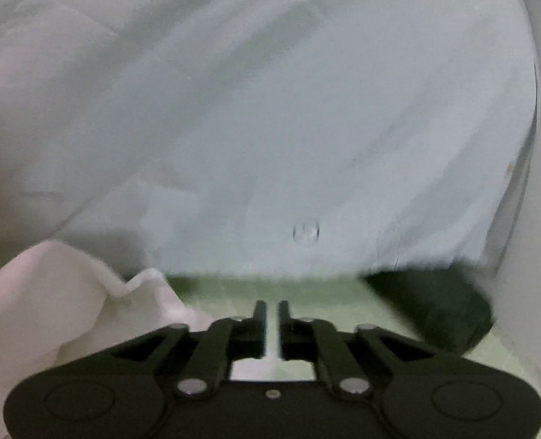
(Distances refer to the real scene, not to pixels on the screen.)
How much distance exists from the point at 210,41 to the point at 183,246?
203 mm

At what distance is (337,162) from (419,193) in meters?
0.130

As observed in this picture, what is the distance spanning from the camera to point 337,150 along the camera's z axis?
26.2cm

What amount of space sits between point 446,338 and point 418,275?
11.3cm

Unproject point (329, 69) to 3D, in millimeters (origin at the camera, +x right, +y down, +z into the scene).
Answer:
(51, -134, 217)

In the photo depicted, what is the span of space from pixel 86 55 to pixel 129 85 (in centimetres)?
5.3

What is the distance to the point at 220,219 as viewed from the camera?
0.905 ft

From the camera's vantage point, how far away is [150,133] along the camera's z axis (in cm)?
21.3

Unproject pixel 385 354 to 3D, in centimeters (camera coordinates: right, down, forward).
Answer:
(3.2, 3.7, 6.6)

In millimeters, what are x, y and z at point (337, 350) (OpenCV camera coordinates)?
(19, 37, 70)

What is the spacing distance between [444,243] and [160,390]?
17.44 inches

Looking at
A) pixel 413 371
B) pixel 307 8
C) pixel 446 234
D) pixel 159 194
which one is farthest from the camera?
pixel 446 234

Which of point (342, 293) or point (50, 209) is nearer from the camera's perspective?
point (50, 209)

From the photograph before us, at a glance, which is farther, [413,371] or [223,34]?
[223,34]

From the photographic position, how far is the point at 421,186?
30.8 cm

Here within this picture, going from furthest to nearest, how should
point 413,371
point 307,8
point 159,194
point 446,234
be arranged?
point 446,234
point 159,194
point 307,8
point 413,371

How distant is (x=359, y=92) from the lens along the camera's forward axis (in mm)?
233

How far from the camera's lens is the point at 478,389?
0.133ft

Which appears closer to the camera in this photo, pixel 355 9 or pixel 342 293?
pixel 355 9

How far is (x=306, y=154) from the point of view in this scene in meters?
0.257

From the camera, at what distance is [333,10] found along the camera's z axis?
185mm

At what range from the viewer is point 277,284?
1.256 ft

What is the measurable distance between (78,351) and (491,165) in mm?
571
